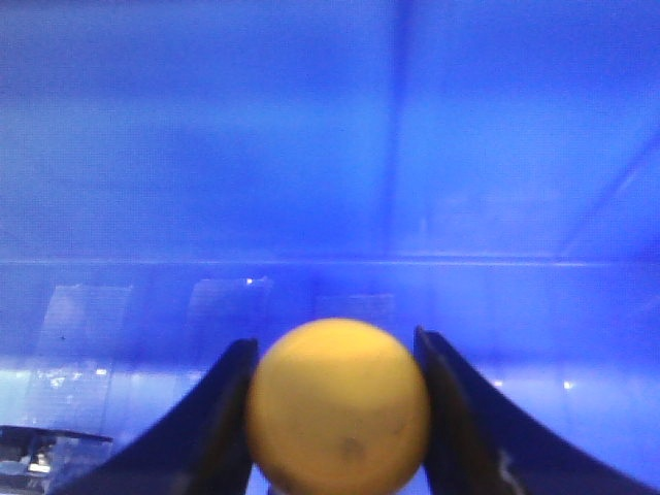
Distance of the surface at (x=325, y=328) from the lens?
11 centimeters

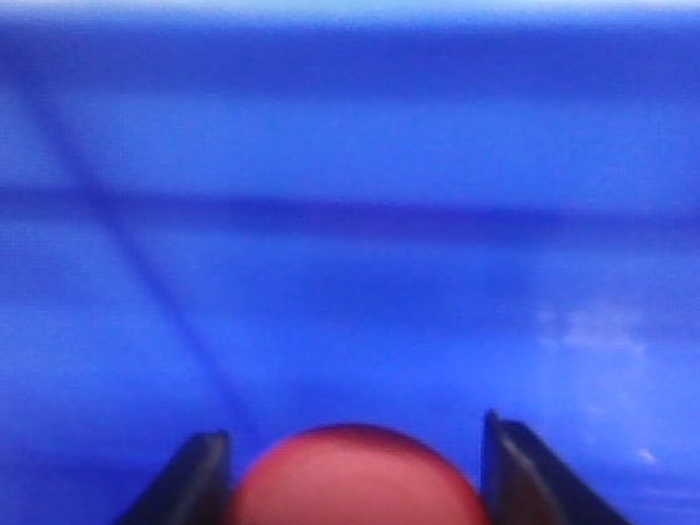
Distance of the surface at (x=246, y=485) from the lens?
10 centimeters

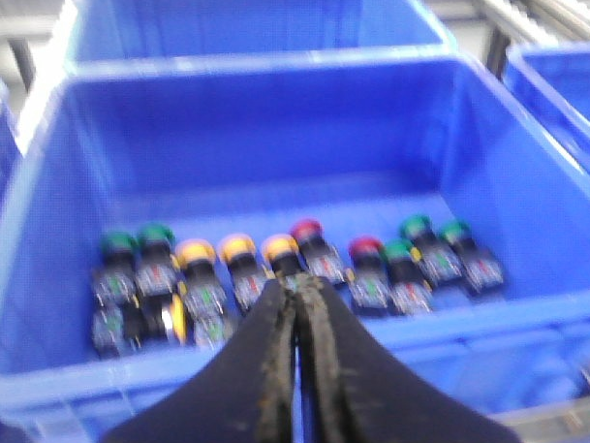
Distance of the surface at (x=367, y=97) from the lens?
52 centimeters

